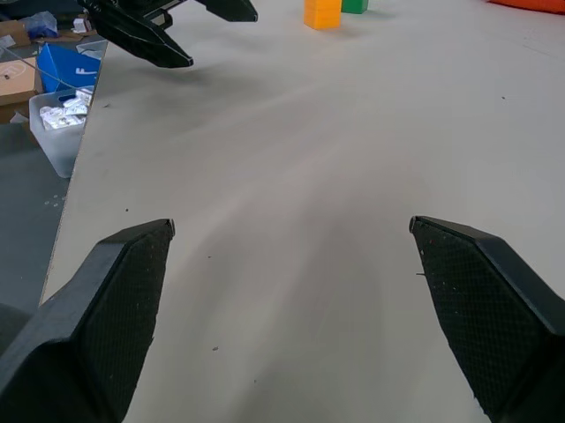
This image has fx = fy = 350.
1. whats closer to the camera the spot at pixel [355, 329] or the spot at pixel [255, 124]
The spot at pixel [355, 329].
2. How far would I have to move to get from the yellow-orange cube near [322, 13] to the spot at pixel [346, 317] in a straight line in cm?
Roughly 35.5 cm.
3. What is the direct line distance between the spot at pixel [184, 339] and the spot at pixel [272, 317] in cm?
Roughly 3.0 cm.
